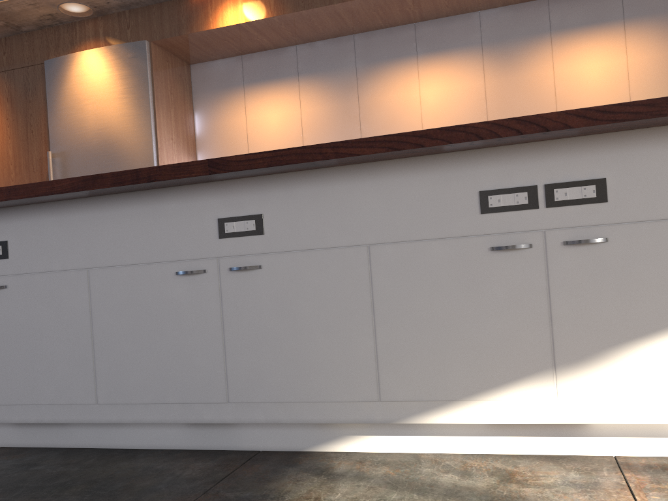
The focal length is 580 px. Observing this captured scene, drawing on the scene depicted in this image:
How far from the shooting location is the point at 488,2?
415 centimetres

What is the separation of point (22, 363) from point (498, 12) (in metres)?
3.81

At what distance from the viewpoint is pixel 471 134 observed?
62.1 inches

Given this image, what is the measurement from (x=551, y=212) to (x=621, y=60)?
3.00 meters

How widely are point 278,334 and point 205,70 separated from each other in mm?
3707

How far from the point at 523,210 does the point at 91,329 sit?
1526mm

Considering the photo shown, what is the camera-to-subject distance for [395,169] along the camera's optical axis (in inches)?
69.1

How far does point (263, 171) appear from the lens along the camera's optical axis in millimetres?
1796

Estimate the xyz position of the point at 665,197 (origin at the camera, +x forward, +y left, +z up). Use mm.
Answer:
(1557, -826, 176)

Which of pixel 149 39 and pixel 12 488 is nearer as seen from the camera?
pixel 12 488

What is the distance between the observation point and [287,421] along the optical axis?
6.09 ft

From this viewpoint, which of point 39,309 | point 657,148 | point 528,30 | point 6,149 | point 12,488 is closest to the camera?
point 657,148

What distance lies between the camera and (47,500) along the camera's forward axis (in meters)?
1.62

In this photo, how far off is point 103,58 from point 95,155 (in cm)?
75

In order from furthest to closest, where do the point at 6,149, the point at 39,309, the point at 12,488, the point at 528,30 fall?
the point at 6,149, the point at 528,30, the point at 39,309, the point at 12,488

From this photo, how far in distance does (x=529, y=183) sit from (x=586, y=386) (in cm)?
59

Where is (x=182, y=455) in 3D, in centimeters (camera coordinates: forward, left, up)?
(196, 60, -65)

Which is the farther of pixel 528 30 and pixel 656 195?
pixel 528 30

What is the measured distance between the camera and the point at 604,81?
4.06 meters

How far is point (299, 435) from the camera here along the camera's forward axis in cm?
191

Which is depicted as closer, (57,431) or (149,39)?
(57,431)

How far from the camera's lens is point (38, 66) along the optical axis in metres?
4.69

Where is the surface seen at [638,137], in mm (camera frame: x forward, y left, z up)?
(1573, -761, 343)
